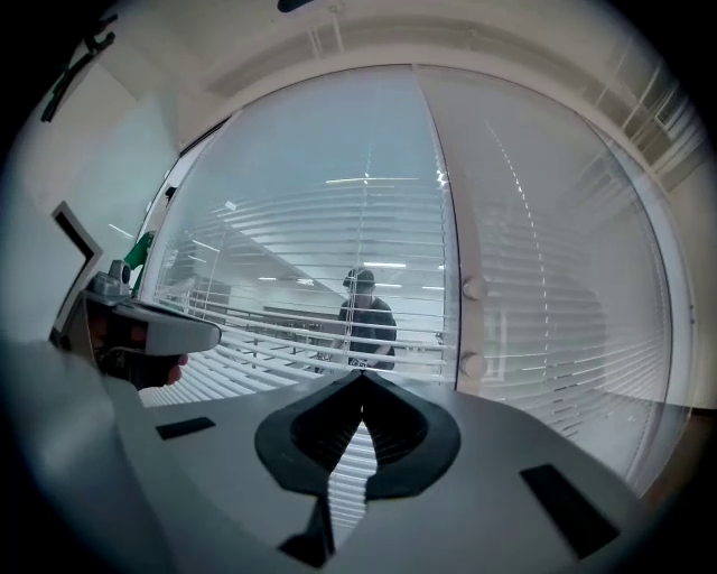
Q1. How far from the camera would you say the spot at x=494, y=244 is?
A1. 211 millimeters

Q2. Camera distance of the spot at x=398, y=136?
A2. 312 millimeters

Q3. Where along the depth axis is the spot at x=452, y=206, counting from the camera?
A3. 234 millimeters

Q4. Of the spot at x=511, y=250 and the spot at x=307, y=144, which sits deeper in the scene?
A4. the spot at x=307, y=144

